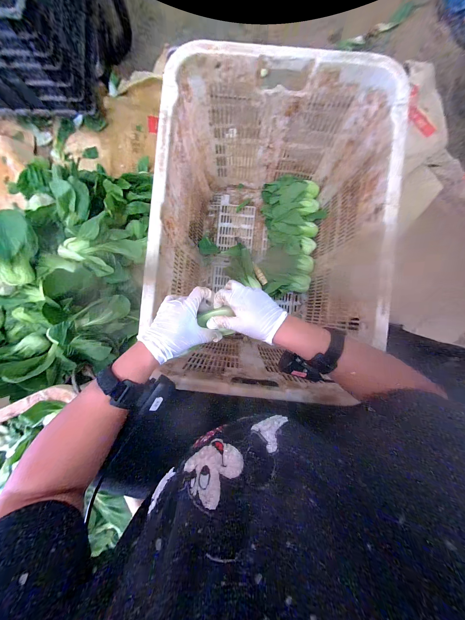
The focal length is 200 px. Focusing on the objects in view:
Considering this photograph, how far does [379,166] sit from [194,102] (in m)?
0.438

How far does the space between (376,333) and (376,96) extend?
0.495m

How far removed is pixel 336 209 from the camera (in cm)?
58.8

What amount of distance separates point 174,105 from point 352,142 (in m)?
0.445

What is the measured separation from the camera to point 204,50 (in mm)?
392

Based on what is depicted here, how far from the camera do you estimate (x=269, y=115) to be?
19.86 inches

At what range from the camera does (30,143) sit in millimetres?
721

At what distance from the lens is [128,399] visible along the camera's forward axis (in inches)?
10.90

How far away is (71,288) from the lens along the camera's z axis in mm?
492

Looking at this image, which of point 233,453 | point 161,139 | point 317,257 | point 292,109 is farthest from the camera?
point 317,257

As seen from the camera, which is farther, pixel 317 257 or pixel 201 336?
pixel 317 257

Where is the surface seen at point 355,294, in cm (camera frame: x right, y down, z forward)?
(28.0, -3.5, 45.8)

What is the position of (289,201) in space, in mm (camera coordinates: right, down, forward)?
(187, -355, 661)

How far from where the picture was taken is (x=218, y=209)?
735 mm

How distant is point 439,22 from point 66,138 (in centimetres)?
139.9

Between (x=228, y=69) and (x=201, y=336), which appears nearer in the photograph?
(x=201, y=336)

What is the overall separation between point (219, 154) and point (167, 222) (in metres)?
0.370

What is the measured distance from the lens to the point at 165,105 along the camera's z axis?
0.389 meters

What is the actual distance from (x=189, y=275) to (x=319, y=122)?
52.4 cm

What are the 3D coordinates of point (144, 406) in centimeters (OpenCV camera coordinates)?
(-13.2, 14.5, 30.2)

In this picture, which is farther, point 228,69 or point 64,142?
point 64,142

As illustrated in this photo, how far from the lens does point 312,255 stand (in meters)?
0.706

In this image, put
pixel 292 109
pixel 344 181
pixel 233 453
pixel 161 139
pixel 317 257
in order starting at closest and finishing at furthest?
1. pixel 233 453
2. pixel 161 139
3. pixel 292 109
4. pixel 344 181
5. pixel 317 257
